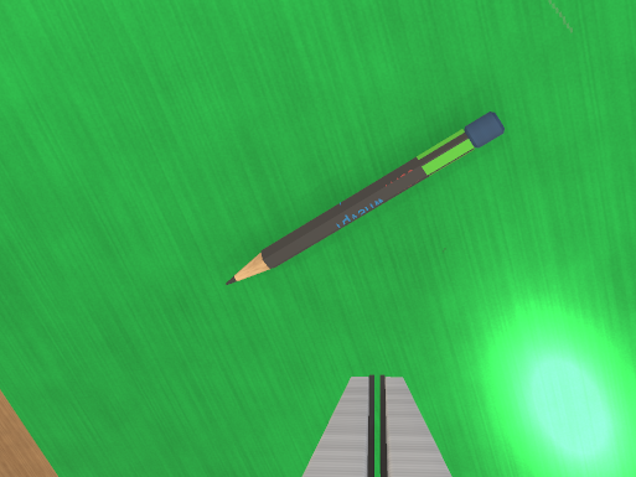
### Give the end-effector-frame move to the point at (x=203, y=24), all three parts. I need it in cm. Use a full sentence.
Relative to the gripper's fingertips, the point at (x=203, y=24) is positioned 5.3 cm to the left, 6.8 cm up and 7.7 cm forward.

### The pencil: how far above or below the gripper axis, as the wrist camera sees it, in cm? Use a full sentence.
In the end effector's frame, the pencil's up/down displacement from the approach line is 1.6 cm up.

### Determine the left-right offset of the point at (x=196, y=174) from the fingertips. I need it in cm. Use a full sentence.
The lateral shift required before the jaws line up with the point at (x=196, y=174) is 6.0 cm to the left.

### How far apart are the jaw tips and the point at (x=201, y=402), in cm? Use a full sentence.
The distance separating the point at (x=201, y=402) from the fingertips is 12.7 cm.

### Tell me how much farther the gripper must advance to line up with the pencil. I need it in cm. Use a full sentence.
The axial distance from the jaws to the pencil is 7.0 cm.

### find the forward offset of the point at (x=196, y=174) from the fingertips along the gripper's axis
I need it in cm. Use a full sentence.
For the fingertips to be even with the point at (x=196, y=174), the arm must advance 7.6 cm.

